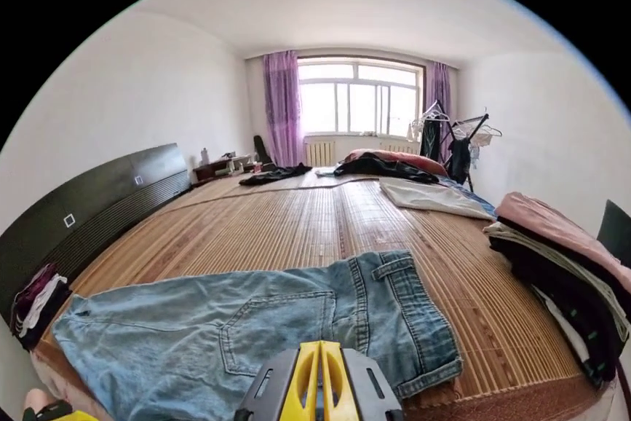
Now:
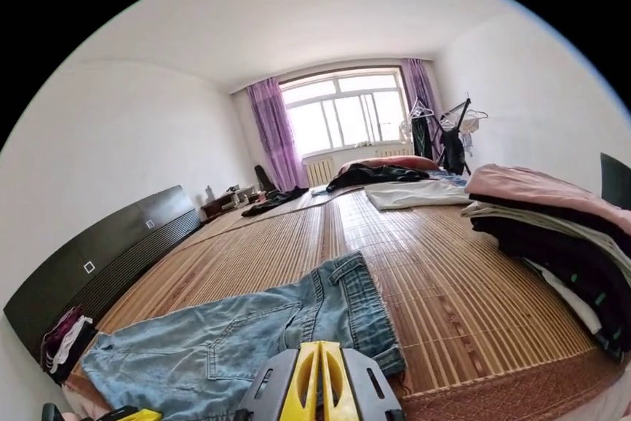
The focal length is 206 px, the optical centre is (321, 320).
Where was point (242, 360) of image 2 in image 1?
[269, 351]
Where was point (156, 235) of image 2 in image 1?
[143, 193]
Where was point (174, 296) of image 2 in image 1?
[164, 262]
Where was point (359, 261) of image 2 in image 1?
[410, 262]
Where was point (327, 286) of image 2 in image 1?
[370, 280]
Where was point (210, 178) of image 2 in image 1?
[207, 140]
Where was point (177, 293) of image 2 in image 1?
[168, 258]
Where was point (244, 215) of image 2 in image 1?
[242, 184]
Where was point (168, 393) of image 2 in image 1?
[164, 380]
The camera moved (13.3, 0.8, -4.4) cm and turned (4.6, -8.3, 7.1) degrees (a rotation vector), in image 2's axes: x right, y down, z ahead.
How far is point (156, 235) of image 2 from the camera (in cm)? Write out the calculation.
In image 1: (143, 193)
Lens distortion: too large to triangulate
Depth ≈ 192.9 cm
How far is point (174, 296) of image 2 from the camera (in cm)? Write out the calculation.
In image 1: (164, 262)
Lens distortion: too large to triangulate
Depth ≈ 82.3 cm
